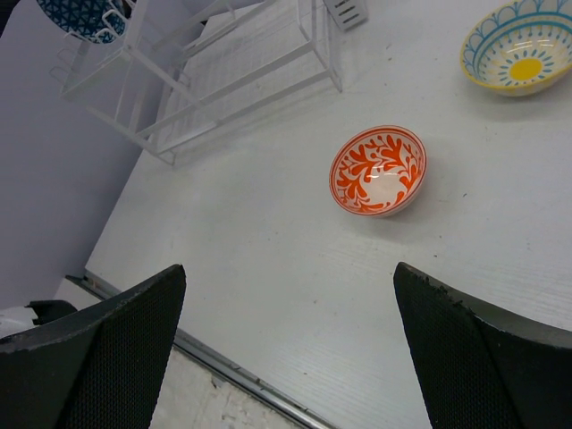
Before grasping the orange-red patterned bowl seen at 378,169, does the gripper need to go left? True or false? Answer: false
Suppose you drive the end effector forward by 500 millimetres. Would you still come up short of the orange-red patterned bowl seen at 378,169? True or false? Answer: false
